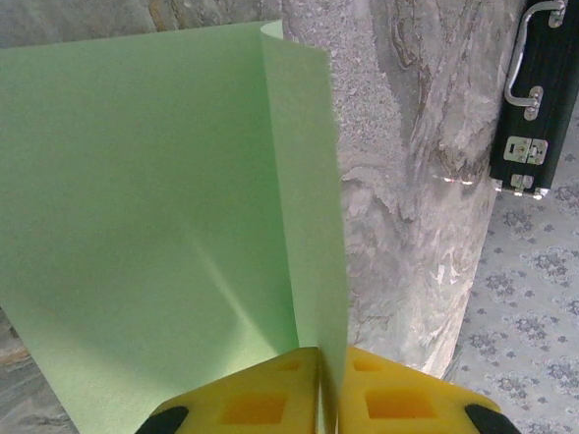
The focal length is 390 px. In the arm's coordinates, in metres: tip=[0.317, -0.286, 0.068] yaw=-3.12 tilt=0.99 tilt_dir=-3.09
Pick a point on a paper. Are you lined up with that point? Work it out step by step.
Paper: at (148, 233)
Where the gripper would land if it went straight down: (183, 297)
Gap right in the image ≈ -0.006 m
Gap up in the image ≈ 0.026 m
Image right, in the arm's axes = (cos(yaw), sin(yaw)) = (cos(-3.12), sin(-3.12)) = (-1.000, -0.022)
Image up, in the arm's axes = (-sin(yaw), cos(yaw)) = (0.022, -1.000)
Move = gap right · image right + gap up · image up = -0.006 · (-1.000, -0.022) + 0.026 · (0.022, -1.000) = (0.007, -0.026) m
Target = tip + move = (0.317, -0.286) + (0.007, -0.026) = (0.324, -0.312) m
Length of the move = √(0.007² + (-0.026)²) = 0.027 m
Lined up (within 0.02 m)? 0.027 ≥ 0.02, so no
